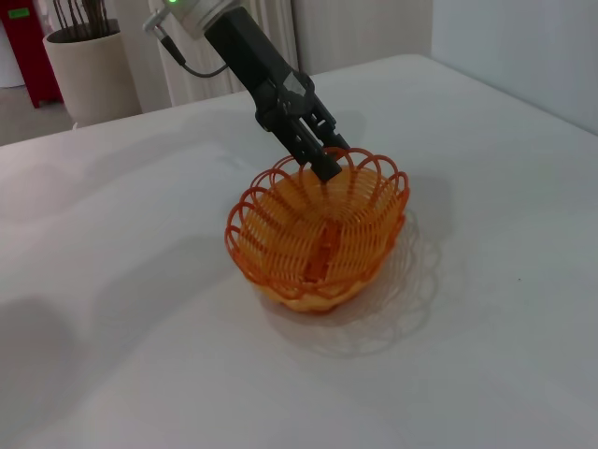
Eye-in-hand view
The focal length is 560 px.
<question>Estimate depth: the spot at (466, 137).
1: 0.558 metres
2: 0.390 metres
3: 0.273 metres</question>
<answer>1</answer>
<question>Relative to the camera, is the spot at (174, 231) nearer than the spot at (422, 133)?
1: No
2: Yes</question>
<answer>2</answer>
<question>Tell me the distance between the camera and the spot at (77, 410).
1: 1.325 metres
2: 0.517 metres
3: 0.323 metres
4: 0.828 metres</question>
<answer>3</answer>
